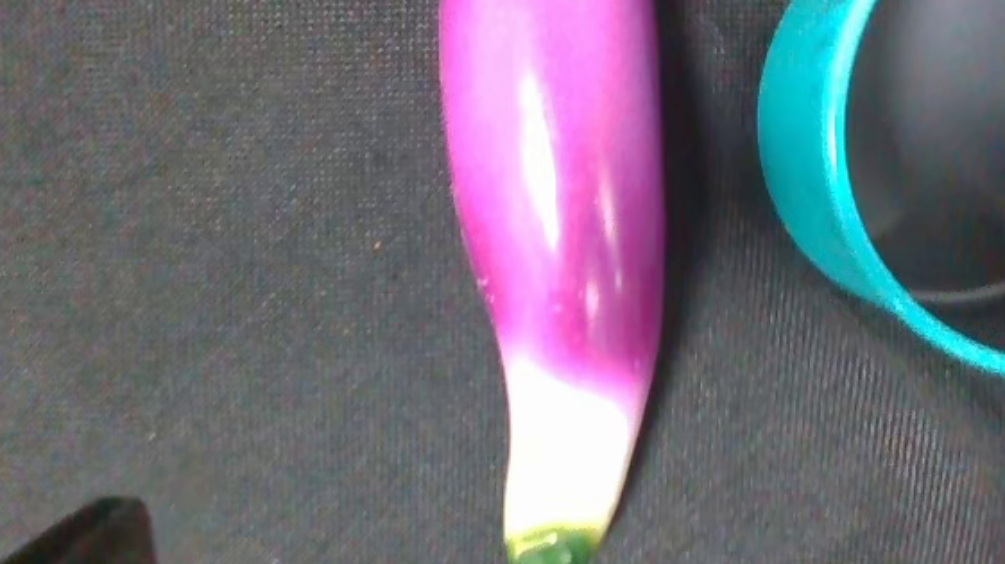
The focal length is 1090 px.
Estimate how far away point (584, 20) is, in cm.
23.2
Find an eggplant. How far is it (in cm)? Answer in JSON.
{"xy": [561, 206], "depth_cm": 23.6}
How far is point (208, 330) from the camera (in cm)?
28.6
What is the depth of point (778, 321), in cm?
29.2
